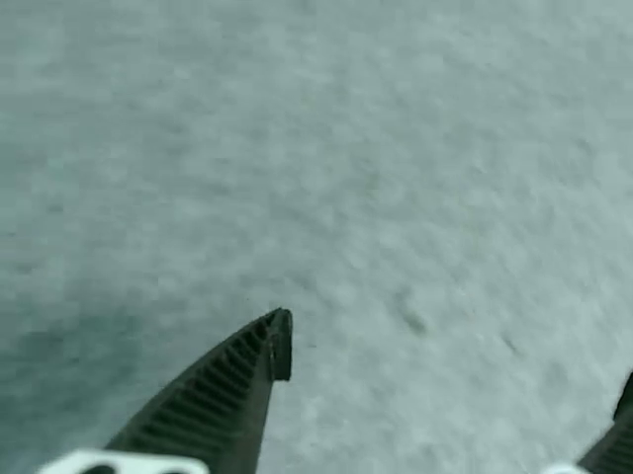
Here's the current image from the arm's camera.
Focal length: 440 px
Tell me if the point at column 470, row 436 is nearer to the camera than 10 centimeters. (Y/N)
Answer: N.
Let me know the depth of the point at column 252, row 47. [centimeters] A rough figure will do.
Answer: 22 centimeters.
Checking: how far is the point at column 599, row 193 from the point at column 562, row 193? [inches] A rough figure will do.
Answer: 1 inch.
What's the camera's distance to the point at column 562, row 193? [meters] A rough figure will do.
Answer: 0.25 meters.
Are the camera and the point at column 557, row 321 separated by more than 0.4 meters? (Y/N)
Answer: N.
